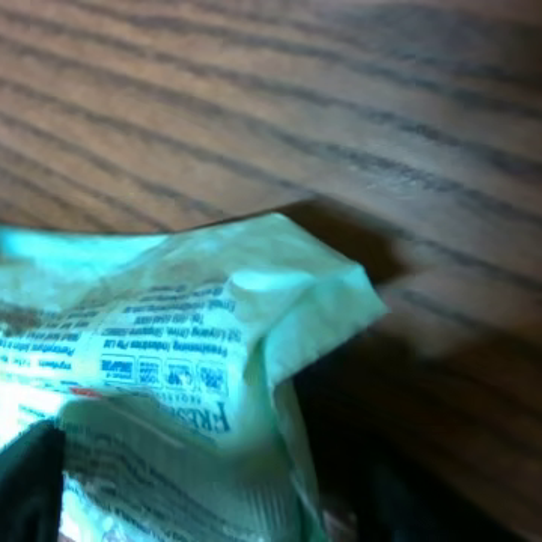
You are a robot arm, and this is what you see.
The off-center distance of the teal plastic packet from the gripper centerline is 0.5 inches to the left.
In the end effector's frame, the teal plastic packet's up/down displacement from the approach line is 1.0 inches up.
